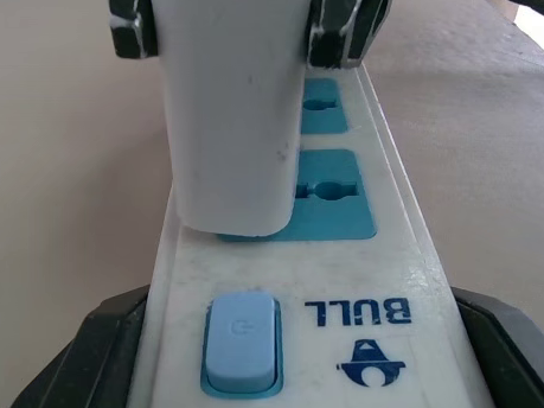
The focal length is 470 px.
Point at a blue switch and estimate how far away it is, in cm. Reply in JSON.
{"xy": [243, 344], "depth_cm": 7.4}
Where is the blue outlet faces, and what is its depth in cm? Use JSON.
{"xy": [325, 198], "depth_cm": 11.0}
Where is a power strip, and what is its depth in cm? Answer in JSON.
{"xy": [343, 335], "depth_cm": 7.7}
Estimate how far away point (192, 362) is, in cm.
7.5
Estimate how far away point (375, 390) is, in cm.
7.0
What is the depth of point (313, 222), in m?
0.098
